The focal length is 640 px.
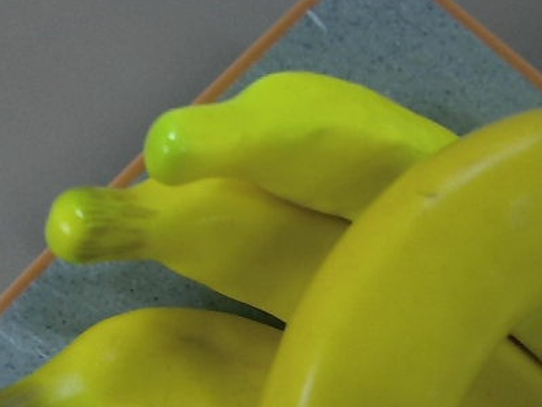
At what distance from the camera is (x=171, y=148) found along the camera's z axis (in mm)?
132

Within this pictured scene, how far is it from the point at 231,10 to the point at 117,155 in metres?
0.07

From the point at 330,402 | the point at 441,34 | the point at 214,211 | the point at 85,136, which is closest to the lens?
the point at 330,402

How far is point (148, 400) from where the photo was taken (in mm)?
161

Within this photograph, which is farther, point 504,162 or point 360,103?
point 360,103

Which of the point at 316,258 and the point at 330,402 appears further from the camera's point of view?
the point at 316,258

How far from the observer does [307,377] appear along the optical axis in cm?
11.0

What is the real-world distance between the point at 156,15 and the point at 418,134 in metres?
0.14

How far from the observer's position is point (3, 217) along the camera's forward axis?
0.832 ft

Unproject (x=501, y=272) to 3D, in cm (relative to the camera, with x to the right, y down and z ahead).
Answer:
(4.1, 1.2, 11.2)

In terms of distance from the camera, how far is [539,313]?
15.1 cm

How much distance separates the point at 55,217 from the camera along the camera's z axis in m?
0.13

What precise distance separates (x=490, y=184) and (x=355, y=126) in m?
0.05

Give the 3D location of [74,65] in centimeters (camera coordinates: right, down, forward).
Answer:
(-8.0, -5.6, 26.1)

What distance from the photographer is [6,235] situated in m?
0.25

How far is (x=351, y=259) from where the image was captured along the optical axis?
0.12m

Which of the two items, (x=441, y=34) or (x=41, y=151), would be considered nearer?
(x=441, y=34)

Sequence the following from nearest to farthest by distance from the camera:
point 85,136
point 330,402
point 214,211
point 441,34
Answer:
point 330,402 < point 214,211 < point 441,34 < point 85,136

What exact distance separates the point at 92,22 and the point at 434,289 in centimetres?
20.4

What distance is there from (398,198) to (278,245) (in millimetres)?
50

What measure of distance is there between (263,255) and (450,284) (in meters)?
0.06

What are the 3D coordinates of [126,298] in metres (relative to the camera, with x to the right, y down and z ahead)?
(-0.044, 0.028, 0.191)

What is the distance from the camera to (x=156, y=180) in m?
0.14
